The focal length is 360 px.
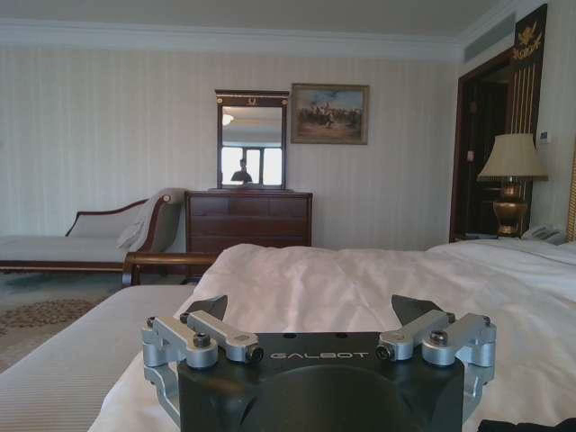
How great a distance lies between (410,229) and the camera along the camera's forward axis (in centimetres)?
382.7

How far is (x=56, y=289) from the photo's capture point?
9.901 ft

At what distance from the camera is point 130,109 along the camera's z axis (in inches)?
139.17

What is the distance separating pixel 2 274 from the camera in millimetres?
3412

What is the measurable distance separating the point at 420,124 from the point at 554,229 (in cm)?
185.4

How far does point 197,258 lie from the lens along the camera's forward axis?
1765 millimetres

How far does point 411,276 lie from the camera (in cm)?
122.7

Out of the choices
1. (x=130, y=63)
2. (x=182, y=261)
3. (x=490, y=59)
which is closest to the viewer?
(x=182, y=261)

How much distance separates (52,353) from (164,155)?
9.459 ft

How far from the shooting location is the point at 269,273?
128.4 centimetres

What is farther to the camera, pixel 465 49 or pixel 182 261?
pixel 465 49

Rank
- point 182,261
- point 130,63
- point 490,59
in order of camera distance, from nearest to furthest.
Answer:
point 182,261, point 490,59, point 130,63

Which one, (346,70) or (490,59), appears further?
(346,70)

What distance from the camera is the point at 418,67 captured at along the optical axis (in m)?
3.674

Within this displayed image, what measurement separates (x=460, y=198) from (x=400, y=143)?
0.840m

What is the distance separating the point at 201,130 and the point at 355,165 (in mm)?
1631

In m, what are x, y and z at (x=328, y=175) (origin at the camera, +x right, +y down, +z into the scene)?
(0.406, -0.473, 3.724)

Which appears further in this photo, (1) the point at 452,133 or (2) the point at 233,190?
(1) the point at 452,133

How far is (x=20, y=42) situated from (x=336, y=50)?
306.2 centimetres

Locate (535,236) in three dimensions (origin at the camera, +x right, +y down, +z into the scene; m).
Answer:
(1.540, 0.094, 2.213)

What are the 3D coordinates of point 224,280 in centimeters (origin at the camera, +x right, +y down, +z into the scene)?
(-19.8, 17.9, 107.4)

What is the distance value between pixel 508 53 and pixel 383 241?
2008 millimetres

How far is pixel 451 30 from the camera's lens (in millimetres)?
3434
